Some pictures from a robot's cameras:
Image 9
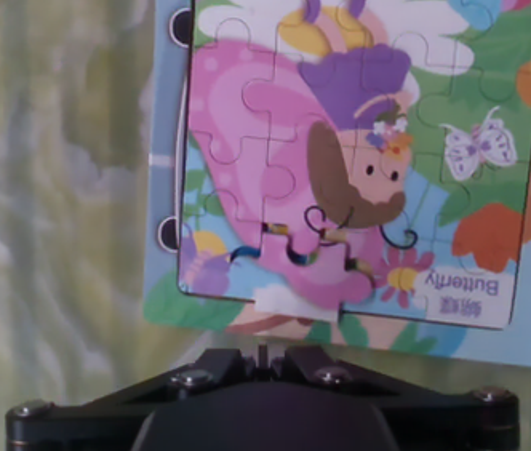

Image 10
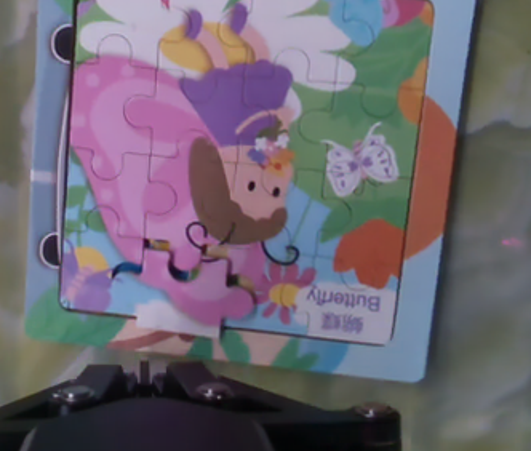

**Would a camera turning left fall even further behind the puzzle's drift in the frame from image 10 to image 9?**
Yes.

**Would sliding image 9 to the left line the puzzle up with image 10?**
Yes.

